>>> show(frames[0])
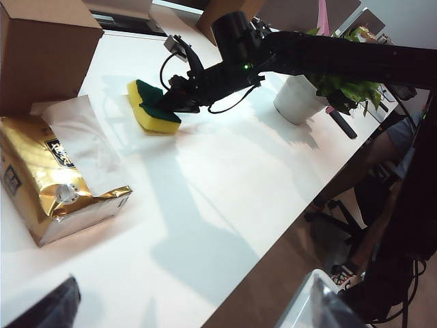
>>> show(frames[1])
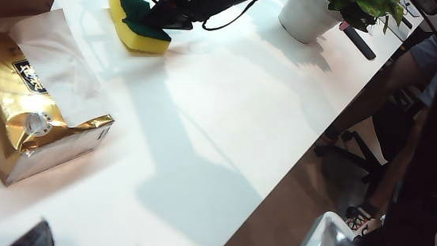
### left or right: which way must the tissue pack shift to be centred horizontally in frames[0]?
Right

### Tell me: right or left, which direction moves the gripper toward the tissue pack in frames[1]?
Left

